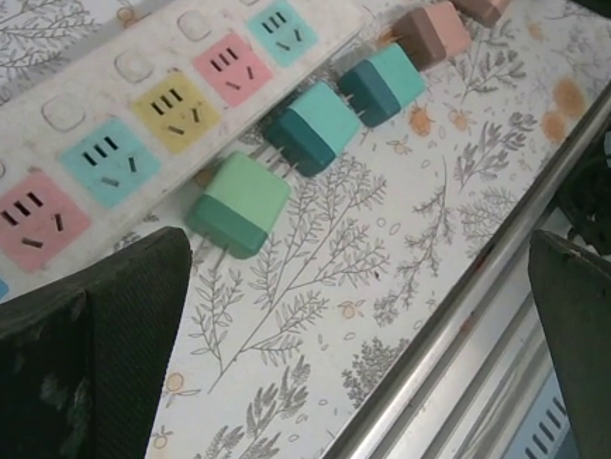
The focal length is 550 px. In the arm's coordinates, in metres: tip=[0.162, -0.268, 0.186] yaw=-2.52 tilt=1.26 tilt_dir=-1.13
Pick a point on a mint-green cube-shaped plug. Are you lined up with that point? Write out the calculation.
Mint-green cube-shaped plug: at (237, 211)
Going straight down, the gripper lands at: (200, 301)
Gap right in the picture ≈ 0.008 m
Gap up in the picture ≈ 0.044 m
Picture right, in the arm's axes = (cos(yaw), sin(yaw)) = (cos(-2.52), sin(-2.52)) = (-0.813, -0.582)
Picture up, in the arm's axes = (-sin(yaw), cos(yaw)) = (0.582, -0.813)
Move = gap right * picture right + gap up * picture up = 0.008 * (-0.813, -0.582) + 0.044 * (0.582, -0.813) = (0.019, -0.040) m
Target = tip + move = (0.162, -0.268) + (0.019, -0.040) = (0.181, -0.308) m
Length of the move = sqrt(0.019^2 + (-0.040)^2) = 0.044 m
Lined up (within 0.02 m)? 0.044 >= 0.02, so no
